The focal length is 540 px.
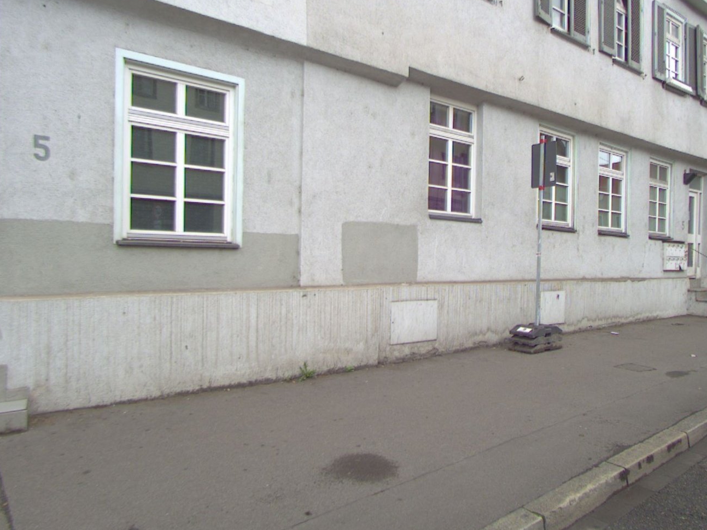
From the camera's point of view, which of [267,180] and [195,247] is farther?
[267,180]

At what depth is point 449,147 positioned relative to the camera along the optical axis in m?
7.66

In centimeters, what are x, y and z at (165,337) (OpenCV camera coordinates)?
(-172, 64, 509)

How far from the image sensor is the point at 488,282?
7.83 metres

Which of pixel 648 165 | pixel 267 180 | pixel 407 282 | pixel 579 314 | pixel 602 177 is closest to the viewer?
pixel 267 180

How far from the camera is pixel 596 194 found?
32.1ft

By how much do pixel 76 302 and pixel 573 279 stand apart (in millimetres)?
7620

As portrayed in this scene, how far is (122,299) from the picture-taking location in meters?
4.88

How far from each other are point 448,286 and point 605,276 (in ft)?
14.2

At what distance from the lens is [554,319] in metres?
8.83

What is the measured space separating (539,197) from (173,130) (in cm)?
526

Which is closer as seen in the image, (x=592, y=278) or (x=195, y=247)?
(x=195, y=247)

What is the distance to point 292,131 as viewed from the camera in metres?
6.03

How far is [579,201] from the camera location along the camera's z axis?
9.53 meters

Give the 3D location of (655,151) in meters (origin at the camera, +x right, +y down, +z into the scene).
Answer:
(6.45, -2.33, 11.21)

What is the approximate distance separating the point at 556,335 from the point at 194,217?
17.2ft

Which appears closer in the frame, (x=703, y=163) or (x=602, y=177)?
(x=602, y=177)

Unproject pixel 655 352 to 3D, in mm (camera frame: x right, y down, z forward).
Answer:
(4294, 1195, 7483)

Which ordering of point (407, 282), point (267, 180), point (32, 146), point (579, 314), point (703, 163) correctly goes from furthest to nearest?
point (703, 163) → point (579, 314) → point (407, 282) → point (267, 180) → point (32, 146)

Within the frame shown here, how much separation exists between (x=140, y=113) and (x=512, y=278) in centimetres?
562

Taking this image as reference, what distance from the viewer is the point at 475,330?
25.2 feet

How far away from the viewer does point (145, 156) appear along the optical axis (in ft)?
17.2

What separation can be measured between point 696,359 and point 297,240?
5490 millimetres
